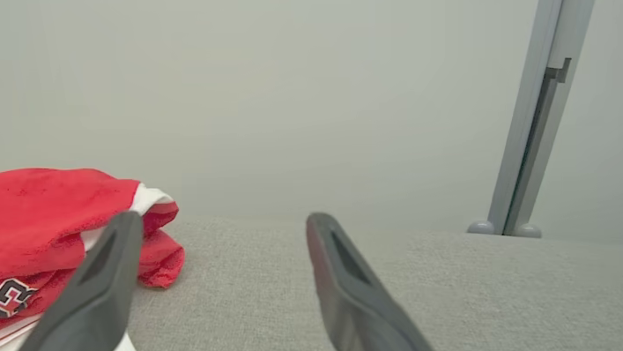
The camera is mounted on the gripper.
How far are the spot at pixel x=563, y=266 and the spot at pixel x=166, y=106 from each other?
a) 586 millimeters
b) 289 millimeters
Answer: a)
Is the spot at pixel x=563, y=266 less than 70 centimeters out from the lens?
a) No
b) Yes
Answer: b)
